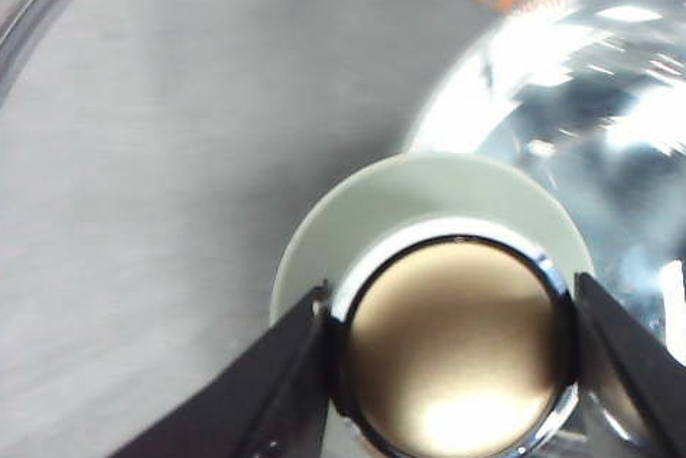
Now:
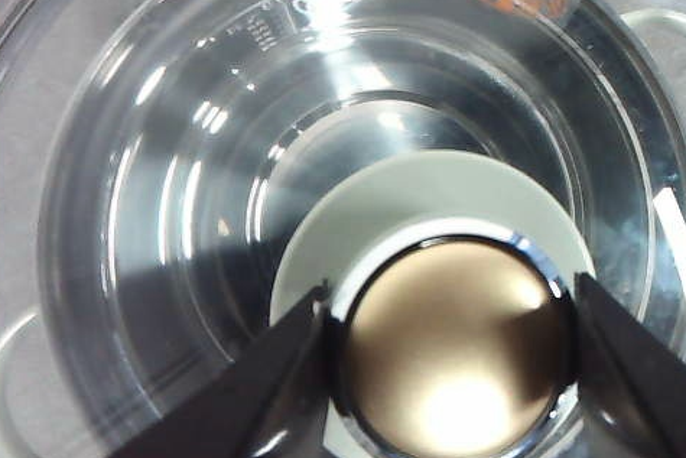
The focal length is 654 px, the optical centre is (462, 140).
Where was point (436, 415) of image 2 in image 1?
moved
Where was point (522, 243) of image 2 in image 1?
moved
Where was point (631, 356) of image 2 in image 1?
on the gripper
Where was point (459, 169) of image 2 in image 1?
moved
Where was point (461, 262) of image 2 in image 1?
moved
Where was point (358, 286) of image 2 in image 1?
moved
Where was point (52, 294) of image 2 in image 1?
hidden
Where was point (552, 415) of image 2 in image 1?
moved
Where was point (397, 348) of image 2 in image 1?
moved
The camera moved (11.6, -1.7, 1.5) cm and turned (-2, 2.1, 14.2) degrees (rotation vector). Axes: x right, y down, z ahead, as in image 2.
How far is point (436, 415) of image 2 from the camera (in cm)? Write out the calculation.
Same point in image 1: it moved, so can't triangulate
Depth ≈ 9.6 cm
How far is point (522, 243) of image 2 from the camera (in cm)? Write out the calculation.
Same point in image 1: it moved, so can't triangulate
Depth ≈ 10.2 cm
